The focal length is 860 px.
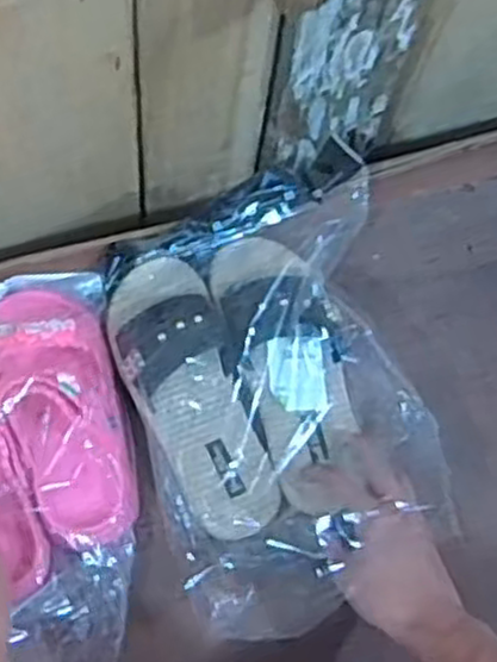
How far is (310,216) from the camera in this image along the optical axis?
71.7 cm

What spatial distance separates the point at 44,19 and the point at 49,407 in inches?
10.83

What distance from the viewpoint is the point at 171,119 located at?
2.406 ft

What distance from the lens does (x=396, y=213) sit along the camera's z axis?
0.784 m

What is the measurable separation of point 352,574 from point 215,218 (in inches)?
12.06

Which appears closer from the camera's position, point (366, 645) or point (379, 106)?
point (366, 645)

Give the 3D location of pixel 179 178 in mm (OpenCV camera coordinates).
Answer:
(-68, -146, 820)

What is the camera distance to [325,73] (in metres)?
0.696

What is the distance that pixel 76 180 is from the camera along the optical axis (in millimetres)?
771

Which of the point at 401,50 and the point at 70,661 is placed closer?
the point at 70,661

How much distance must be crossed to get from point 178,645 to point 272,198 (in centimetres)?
36.3

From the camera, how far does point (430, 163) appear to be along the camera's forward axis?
31.06 inches

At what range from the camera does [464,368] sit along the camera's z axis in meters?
0.757

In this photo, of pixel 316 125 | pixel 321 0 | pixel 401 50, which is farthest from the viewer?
pixel 316 125

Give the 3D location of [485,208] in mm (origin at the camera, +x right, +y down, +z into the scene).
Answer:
(211, -111, 815)

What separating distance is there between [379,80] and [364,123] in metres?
0.056

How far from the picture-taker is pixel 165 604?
25.84 inches

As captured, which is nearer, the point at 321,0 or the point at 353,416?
the point at 321,0

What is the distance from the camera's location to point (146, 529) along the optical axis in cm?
67.6

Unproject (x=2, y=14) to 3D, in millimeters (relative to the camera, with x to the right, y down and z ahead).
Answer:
(-166, -213, 565)

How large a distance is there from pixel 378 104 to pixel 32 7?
30.8cm

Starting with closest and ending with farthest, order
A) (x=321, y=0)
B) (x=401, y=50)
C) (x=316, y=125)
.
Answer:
(x=321, y=0), (x=401, y=50), (x=316, y=125)

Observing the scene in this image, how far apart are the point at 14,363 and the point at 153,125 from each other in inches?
9.29
